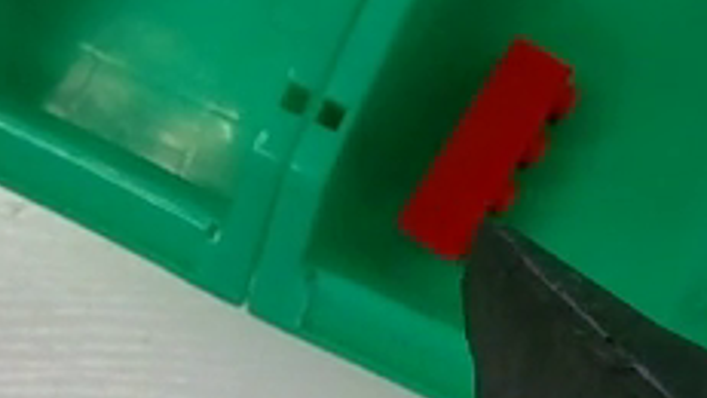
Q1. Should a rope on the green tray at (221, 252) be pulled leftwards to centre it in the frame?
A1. No

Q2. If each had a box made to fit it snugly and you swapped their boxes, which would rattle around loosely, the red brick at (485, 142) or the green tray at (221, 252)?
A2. The red brick

